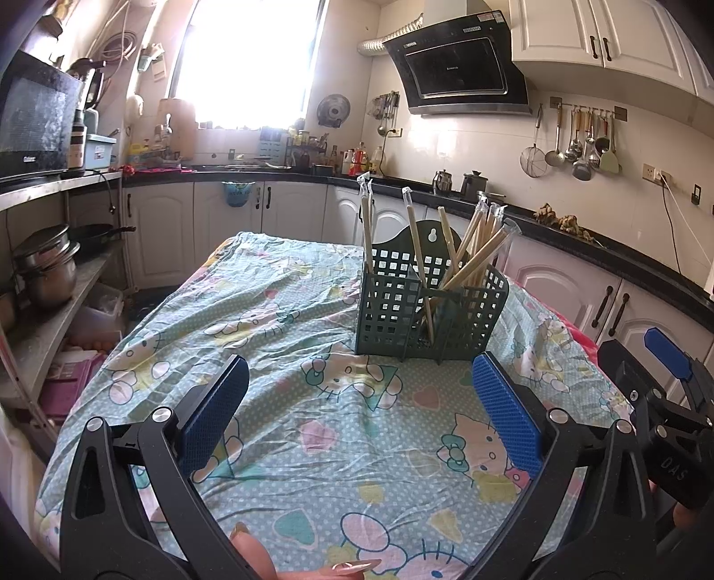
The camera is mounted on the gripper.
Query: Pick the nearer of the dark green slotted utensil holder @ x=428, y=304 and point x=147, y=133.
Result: The dark green slotted utensil holder @ x=428, y=304.
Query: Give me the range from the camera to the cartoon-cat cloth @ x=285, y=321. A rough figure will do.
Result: 36 centimetres.
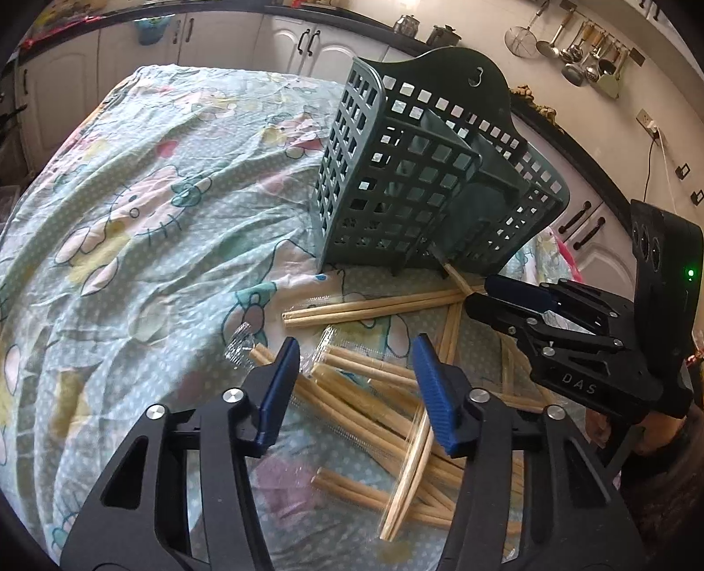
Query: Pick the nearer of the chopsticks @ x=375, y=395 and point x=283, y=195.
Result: The chopsticks @ x=375, y=395.
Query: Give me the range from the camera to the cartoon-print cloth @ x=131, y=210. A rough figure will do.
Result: 14 centimetres.
